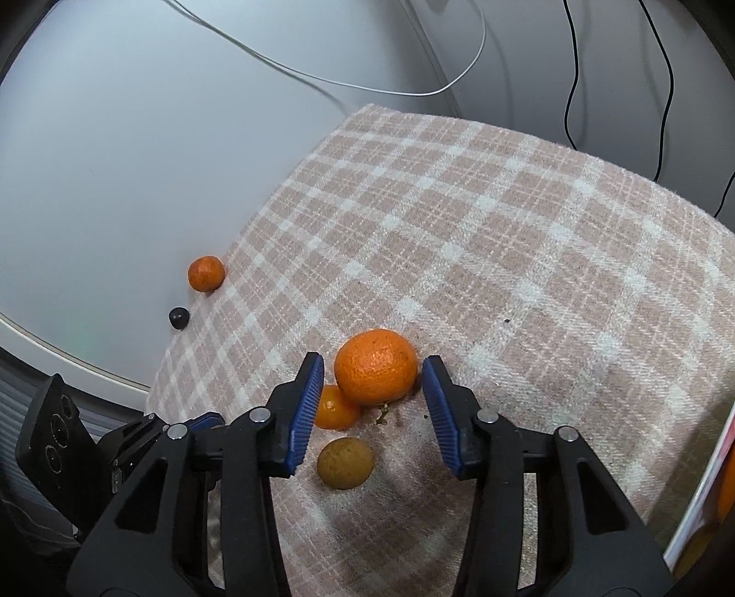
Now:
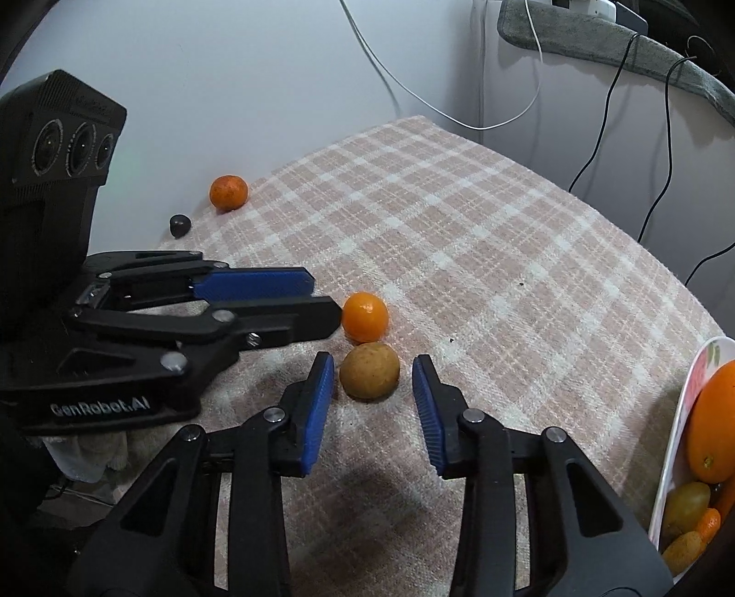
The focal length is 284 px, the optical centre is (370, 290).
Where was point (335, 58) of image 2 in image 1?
[247, 93]
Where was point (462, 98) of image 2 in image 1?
[411, 63]
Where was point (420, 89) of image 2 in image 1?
[358, 76]
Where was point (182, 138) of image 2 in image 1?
[143, 243]
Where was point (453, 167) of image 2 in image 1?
[410, 160]
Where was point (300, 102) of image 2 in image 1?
[235, 154]
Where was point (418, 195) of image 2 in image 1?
[373, 217]
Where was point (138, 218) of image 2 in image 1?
[143, 324]
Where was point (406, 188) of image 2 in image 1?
[361, 212]
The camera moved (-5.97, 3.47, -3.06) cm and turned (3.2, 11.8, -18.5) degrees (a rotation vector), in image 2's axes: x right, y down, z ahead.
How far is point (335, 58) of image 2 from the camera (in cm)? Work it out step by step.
In image 1: (247, 93)
Lens distortion: too large to triangulate
Estimated depth ~ 23.3 cm
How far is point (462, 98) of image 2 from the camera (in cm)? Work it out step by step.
In image 1: (411, 63)
Lens distortion: too large to triangulate
Estimated depth ~ 36.4 cm
